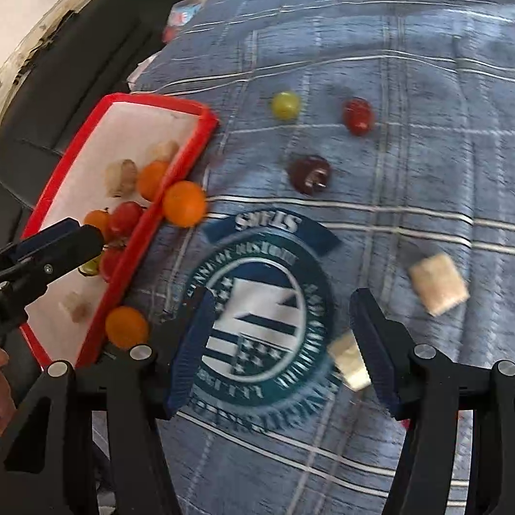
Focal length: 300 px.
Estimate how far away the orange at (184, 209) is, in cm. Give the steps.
Actual span: about 3.6 cm
Edge pixels: (184, 181), (184, 227)
Span in pixels = 227 - 181 = 46 px
Depth = focal length * actual span / span in pixels = 300 * 3.6 / 46 = 23.5 cm
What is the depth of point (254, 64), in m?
0.294
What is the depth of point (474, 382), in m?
0.061
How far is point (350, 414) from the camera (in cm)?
14.0
